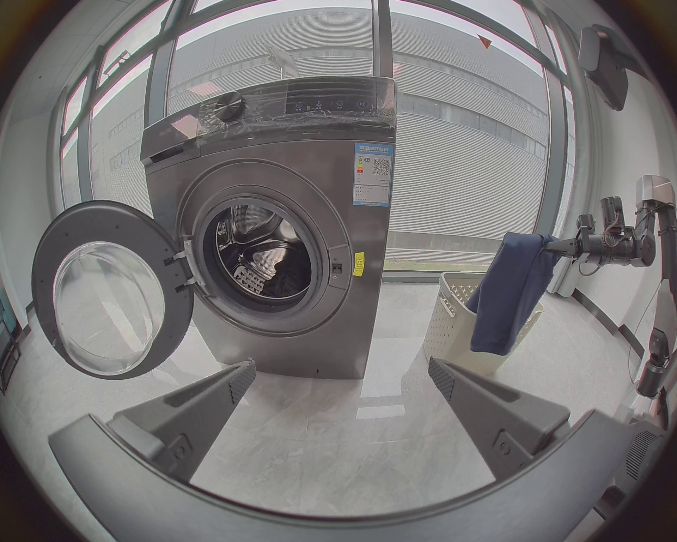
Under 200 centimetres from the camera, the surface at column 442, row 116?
yes
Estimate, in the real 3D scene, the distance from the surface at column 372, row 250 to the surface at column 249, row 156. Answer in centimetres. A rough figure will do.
approx. 30 centimetres
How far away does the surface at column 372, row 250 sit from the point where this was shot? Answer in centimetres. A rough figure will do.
approx. 37 centimetres
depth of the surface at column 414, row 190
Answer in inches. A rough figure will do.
approx. 40 inches
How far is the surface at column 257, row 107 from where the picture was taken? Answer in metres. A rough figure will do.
approx. 0.24 metres
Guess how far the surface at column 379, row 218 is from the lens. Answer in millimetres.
approx. 334 millimetres
